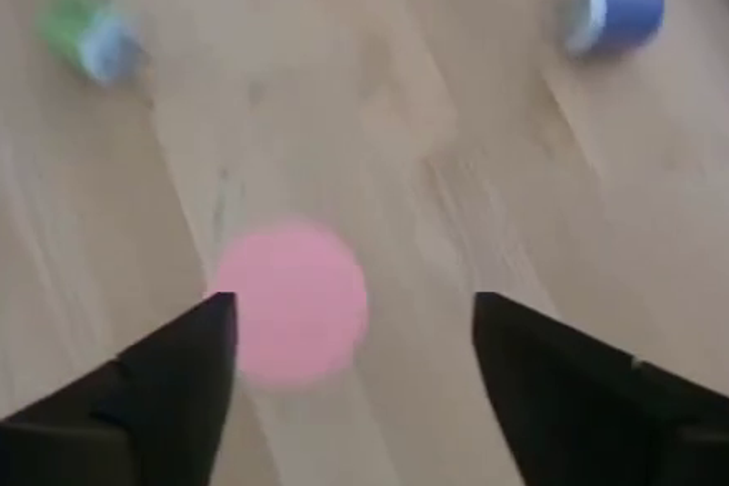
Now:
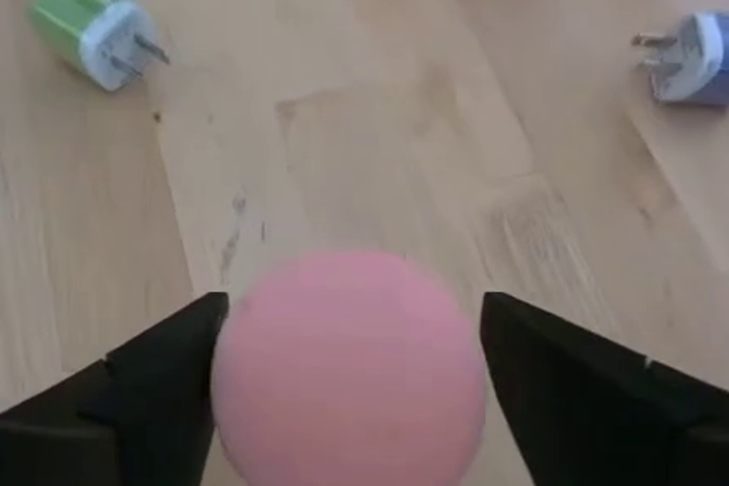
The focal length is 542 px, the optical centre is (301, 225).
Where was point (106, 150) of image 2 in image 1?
[113, 136]
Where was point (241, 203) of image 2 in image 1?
[224, 170]
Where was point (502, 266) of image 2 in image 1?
[433, 202]
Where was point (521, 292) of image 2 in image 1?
[446, 222]
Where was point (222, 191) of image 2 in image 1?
[208, 162]
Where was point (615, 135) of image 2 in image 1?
[526, 85]
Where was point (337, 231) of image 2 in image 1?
[301, 186]
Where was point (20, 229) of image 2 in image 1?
[55, 206]
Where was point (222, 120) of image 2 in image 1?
[203, 102]
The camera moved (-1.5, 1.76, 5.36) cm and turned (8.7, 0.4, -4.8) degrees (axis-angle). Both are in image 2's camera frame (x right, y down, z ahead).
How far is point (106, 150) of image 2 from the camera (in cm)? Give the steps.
Same point in image 1: (113, 136)
Lens distortion: small
Corrected for the turn = (113, 136) rotated by (-8.7, -0.4, 4.8) degrees = (116, 204)
Shift in y = 204 − 150 = 54 px
Pixels from centre = 204 − 225 = -21 px
Depth = (focal length × move down − pixels from centre × move ahead) ÷ shift = (542 × 1.76 − (-21) × 5.36) ÷ 54 = (953.92 − (-112.56)) ÷ 54 = 1066.48 ÷ 54 = 19.7 cm
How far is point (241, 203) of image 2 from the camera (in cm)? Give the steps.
Same point in image 1: (224, 170)
Lens distortion: small
Corrected for the turn = (224, 170) rotated by (-8.7, -0.4, 4.8) degrees = (222, 246)
Shift in y = 246 − 203 = 43 px
Pixels from centre = 246 − 225 = 21 px
Depth = (focal length × move down − pixels from centre × move ahead) ÷ shift = (542 × 1.76 − 21 × 5.36) ÷ 43 = (953.92 − 112.56) ÷ 43 = 841.36 ÷ 43 = 19.6 cm
